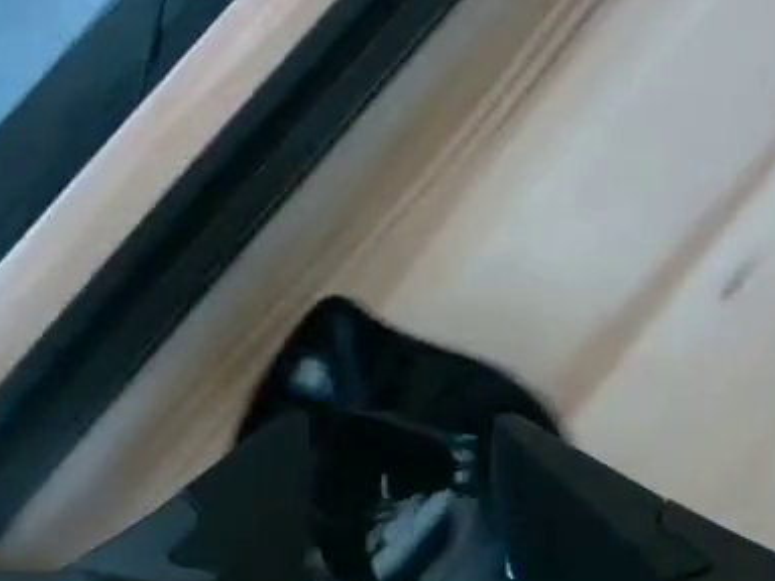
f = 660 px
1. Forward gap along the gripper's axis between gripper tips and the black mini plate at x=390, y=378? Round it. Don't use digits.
five centimetres
